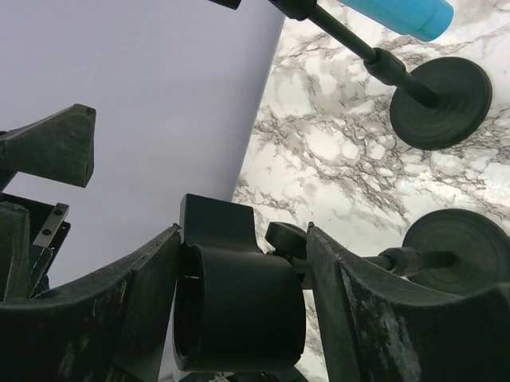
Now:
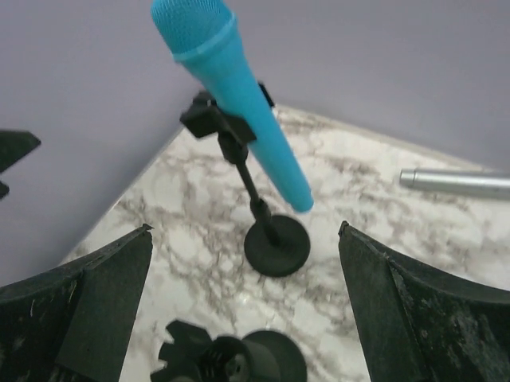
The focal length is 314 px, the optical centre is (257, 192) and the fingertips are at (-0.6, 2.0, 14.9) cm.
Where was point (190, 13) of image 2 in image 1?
out of view
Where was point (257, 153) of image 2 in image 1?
out of view
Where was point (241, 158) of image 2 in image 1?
[306, 7]
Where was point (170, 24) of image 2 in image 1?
out of view
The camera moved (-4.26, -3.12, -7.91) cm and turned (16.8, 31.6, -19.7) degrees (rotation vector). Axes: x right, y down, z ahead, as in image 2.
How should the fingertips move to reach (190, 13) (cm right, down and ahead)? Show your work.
Match in image 1: out of view, so can't triangulate
Depth by eye ≈ 17.9 cm
Right of the camera ≈ -3.8 cm
Down from the camera ≈ -10.4 cm
From the fingertips = (right, down, depth) − fingertips = (-3.8, -10.4, 17.9) − (-0.6, 2.0, 14.9) = (-3.2, -12.4, 3.0) cm
Would the fingertips close on that exact spot? no
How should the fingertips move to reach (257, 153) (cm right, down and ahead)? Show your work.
Match in image 1: out of view, so can't triangulate
Depth by eye ≈ 27.1 cm
Right of the camera = (x − centre x) × depth ÷ focal length = (257 − 257) × 27.1 ÷ 314 = 0.0 cm
Down from the camera = (y − centre y) × depth ÷ focal length = (153 − 192) × 27.1 ÷ 314 = -3.4 cm
From the fingertips = (right, down, depth) − fingertips = (0.0, -3.4, 27.1) − (-0.6, 2.0, 14.9) = (0.6, -5.4, 12.2) cm
Would the fingertips close on that exact spot? no
